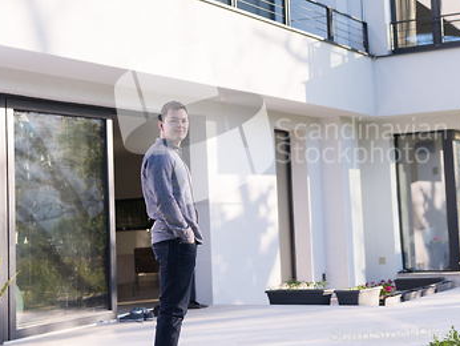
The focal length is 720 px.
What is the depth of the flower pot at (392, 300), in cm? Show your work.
Opposite edges: (380, 302), (401, 298)
Actual span ≈ 29.2 cm
Apparent span = √((401 − 380)² + (302 − 298)²) = 21 px
Distance from the camera = focal length × actual span ÷ apparent span = 720 × 29.2 ÷ 21 = 1001.1 cm
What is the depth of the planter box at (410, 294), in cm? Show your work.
Opposite edges: (402, 297), (421, 292)
Actual span ≈ 29.3 cm
Apparent span = √((421 − 402)² + (297 − 292)²) = 20 px
Distance from the camera = focal length × actual span ÷ apparent span = 720 × 29.3 ÷ 20 = 1054.8 cm
